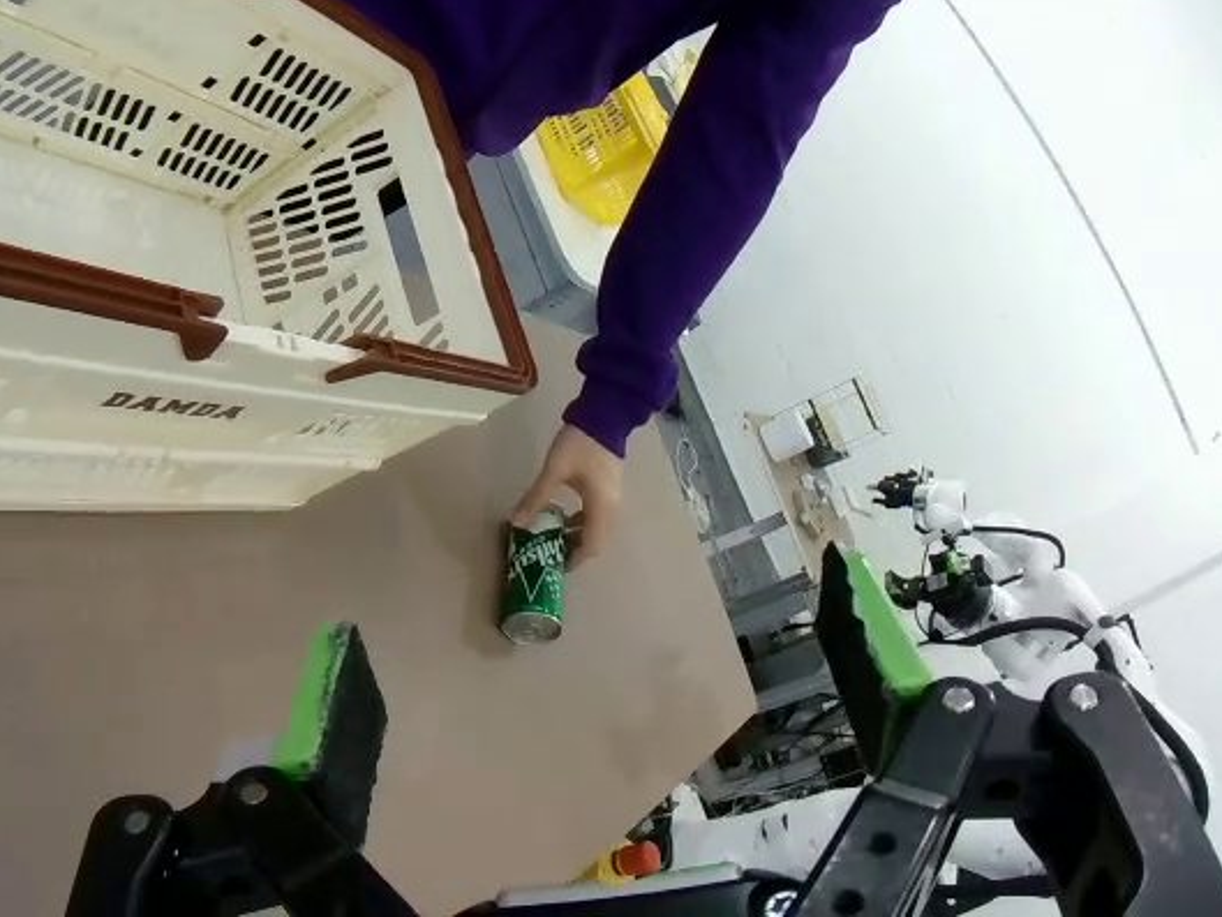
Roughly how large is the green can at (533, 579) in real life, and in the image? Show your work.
Real size ≈ 11.5 cm
Endpoints: (529, 644), (538, 512)
Size in pixels = √((538 - 529)² + (644 - 512)²) = 132 px
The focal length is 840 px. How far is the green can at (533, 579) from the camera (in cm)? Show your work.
Distance from the camera = focal length × real size / size in pixels = 840 × 11.5 / 132 = 73.2 cm
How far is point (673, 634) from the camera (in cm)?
99.0
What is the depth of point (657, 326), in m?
0.732
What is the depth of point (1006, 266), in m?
3.700
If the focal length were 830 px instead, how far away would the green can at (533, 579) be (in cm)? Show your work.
Distance from the camera = focal length × real size / size in pixels = 830 × 11.5 / 132 = 72.3 cm
